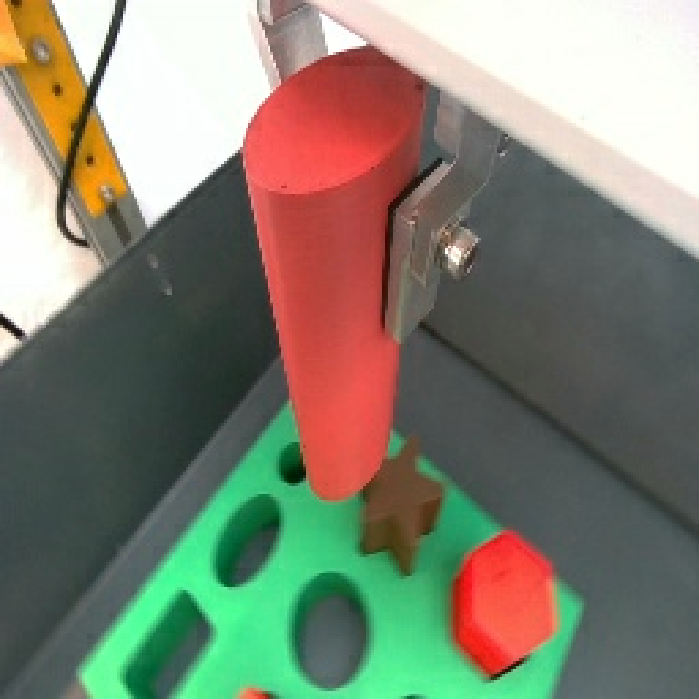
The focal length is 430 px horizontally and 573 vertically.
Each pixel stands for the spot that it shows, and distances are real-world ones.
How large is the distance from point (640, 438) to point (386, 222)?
33.9 centimetres

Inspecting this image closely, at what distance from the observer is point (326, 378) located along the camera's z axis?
0.484ft

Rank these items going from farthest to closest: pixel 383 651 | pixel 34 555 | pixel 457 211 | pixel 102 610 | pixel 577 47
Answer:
pixel 102 610 → pixel 34 555 → pixel 383 651 → pixel 457 211 → pixel 577 47

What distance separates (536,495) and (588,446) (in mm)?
59

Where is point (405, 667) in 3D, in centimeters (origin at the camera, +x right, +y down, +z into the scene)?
(3.9, 14.8, 26.1)

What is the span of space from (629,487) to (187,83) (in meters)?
0.461

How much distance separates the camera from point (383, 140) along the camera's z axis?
4.06 inches

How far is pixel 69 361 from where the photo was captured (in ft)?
0.937

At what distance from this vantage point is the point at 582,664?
301mm

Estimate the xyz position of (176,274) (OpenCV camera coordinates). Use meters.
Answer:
(-0.128, -0.044, 0.328)

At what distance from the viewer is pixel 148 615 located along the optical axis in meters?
0.280

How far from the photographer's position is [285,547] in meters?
0.296

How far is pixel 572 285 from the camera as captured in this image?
365 millimetres

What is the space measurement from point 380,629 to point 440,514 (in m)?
0.072

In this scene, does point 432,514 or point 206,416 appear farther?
point 206,416

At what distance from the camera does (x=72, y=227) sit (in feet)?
1.143

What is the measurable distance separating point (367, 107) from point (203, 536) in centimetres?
26.5

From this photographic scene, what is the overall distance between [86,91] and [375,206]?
0.270 meters

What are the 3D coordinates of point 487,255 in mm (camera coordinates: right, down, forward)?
(137, -66, 399)

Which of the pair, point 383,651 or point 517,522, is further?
point 517,522

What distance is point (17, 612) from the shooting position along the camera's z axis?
11.73 inches

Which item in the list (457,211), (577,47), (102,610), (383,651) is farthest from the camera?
(102,610)

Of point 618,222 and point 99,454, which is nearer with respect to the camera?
point 99,454
